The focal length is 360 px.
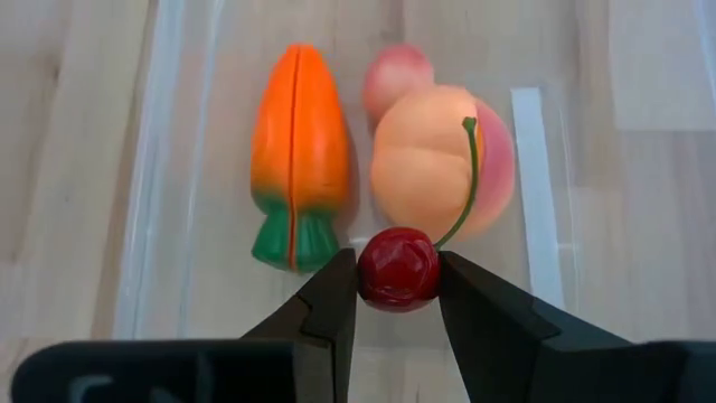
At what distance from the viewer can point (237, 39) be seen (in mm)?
185

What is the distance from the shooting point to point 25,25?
204mm

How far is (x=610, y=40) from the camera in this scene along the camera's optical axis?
0.16 m

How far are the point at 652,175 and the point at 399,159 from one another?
0.11m

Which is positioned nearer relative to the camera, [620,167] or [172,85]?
[620,167]

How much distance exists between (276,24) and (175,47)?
0.183ft

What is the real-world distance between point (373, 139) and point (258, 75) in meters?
0.07

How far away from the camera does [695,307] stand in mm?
139

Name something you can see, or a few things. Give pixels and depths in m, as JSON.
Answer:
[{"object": "tupperware", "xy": [168, 168], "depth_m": 0.175}, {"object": "orange carrot", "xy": [293, 151], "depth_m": 0.130}, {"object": "red cherry", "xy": [398, 266], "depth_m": 0.099}, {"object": "pale apple", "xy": [431, 168], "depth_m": 0.119}]

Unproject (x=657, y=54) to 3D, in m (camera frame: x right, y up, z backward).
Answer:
(0.134, 0.066, -0.159)

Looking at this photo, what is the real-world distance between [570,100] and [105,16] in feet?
0.80

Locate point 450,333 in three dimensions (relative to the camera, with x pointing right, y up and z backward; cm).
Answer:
(2.5, -3.4, -9.6)

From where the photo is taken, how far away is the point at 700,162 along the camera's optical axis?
148 mm

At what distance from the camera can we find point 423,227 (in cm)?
12.4

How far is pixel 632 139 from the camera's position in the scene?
0.15 m

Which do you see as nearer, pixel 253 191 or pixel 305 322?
pixel 305 322

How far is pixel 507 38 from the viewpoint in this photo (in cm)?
16.8
